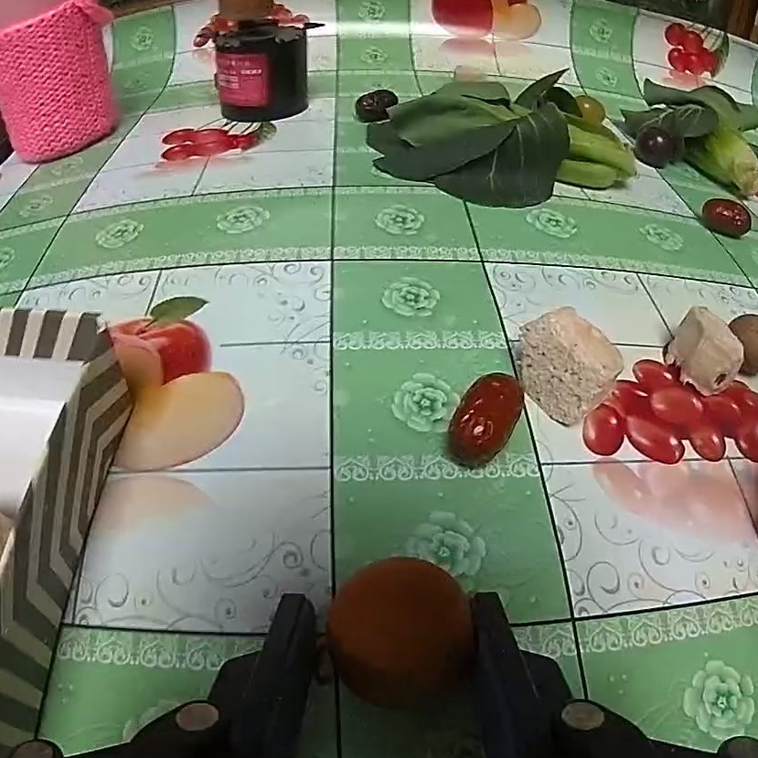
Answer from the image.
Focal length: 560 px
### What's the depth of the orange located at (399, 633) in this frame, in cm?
~10.2 centimetres

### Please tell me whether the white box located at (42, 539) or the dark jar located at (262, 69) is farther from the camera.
The dark jar

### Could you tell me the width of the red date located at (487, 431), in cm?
~1.6 centimetres

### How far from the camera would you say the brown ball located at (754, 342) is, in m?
~0.170 metres

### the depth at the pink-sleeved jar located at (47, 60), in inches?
~8.6 inches

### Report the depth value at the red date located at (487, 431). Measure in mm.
~146 millimetres

